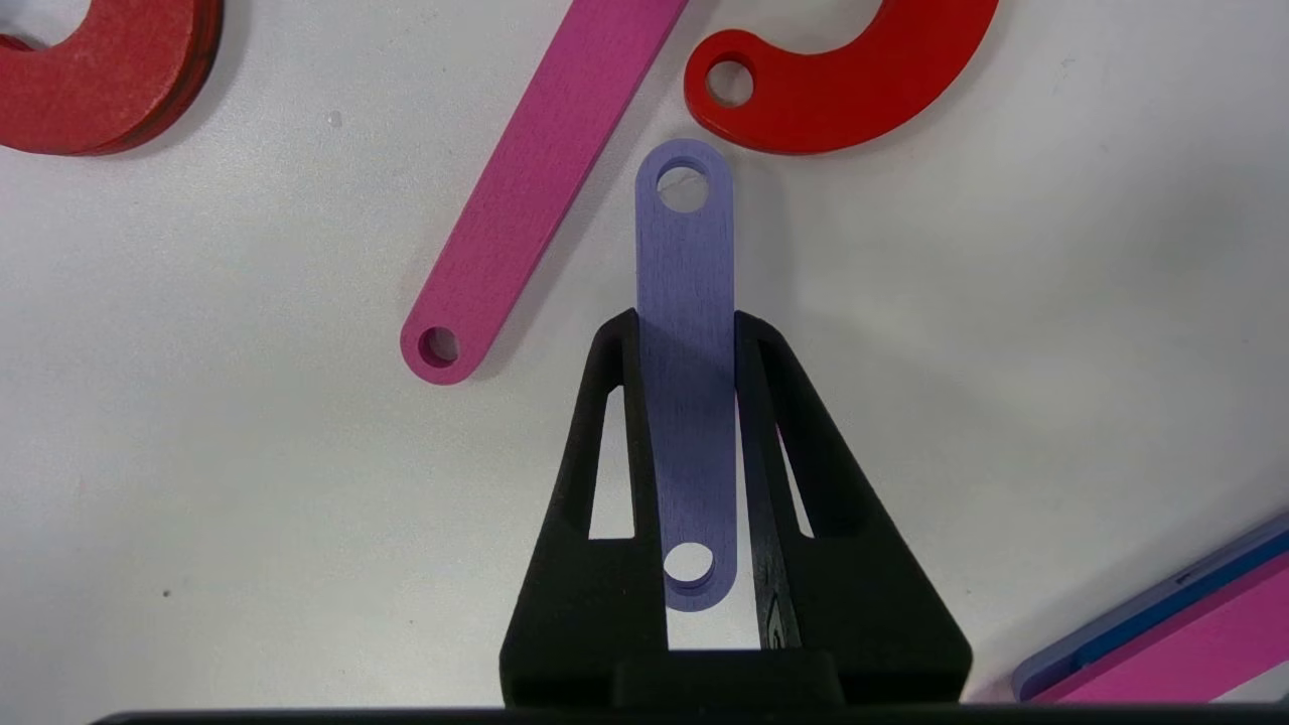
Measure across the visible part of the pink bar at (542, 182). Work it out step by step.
True span ~ 1.9 cm
Endpoints: (492, 154), (573, 200)
Apparent span = sqrt((573 - 492)**2 + (200 - 154)**2) = 93 px
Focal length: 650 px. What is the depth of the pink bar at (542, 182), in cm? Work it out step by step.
Depth = focal length * true span / apparent span = 650 * 1.9 / 93 = 13.3 cm
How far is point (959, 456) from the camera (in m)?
0.14
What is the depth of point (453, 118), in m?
0.14
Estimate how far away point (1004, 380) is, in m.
0.14
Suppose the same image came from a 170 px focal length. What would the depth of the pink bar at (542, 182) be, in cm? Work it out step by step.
Depth = focal length * true span / apparent span = 170 * 1.9 / 93 = 3.5 cm
